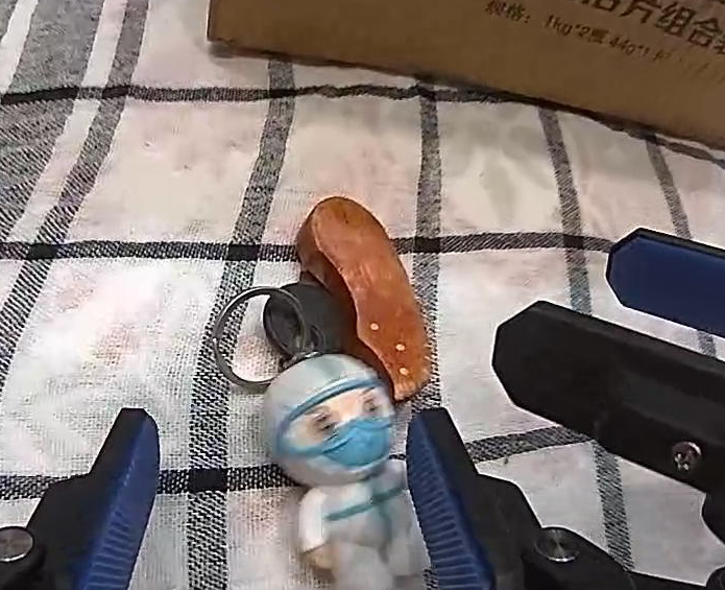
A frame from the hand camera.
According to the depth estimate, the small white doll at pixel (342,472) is 12.1 centimeters from the camera.
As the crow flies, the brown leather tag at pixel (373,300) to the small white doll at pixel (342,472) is 4.6 centimeters.
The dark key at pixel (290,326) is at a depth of 14.9 centimeters.
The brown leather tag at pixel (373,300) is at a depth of 15.3 centimeters.
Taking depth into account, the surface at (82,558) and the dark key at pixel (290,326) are 8.3 centimeters apart.
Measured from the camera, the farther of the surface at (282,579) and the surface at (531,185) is the surface at (531,185).
